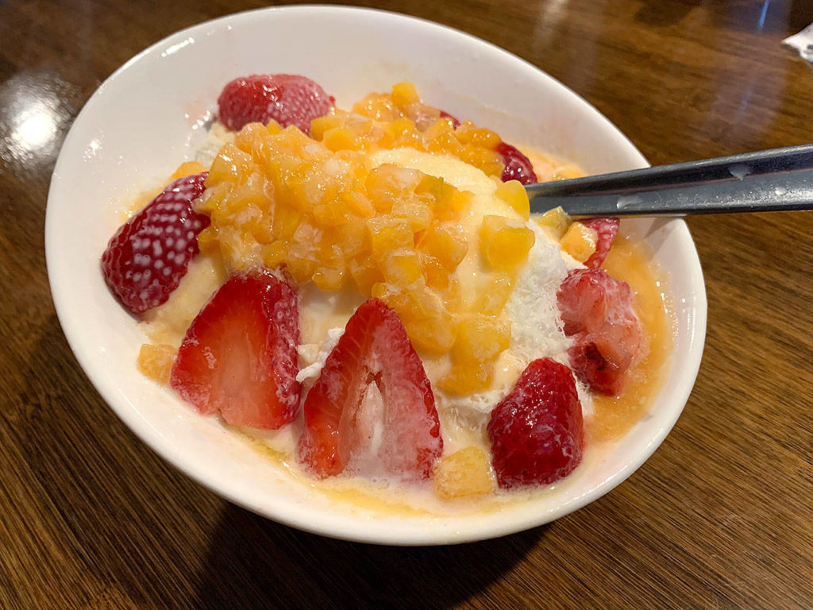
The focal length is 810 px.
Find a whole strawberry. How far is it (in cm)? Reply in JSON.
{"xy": [156, 246], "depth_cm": 19.1}
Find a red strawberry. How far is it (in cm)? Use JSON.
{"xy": [371, 404], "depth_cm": 17.6}
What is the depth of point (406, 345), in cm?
17.1
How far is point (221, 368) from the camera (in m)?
0.18
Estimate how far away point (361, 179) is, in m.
0.20
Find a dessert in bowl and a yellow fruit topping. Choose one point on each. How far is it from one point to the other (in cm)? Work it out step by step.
Dessert in bowl: pixel (364, 276), depth ≈ 18.3 cm
Yellow fruit topping: pixel (376, 222), depth ≈ 18.0 cm
Offset in the image plane ≈ 1.2 cm
Depth offset = 18.3 − 18.0 = 0.3 cm
Distance = √(offset in the image plane² + depth offset²) = √(1.2² + 0.3²) = 1.2 cm
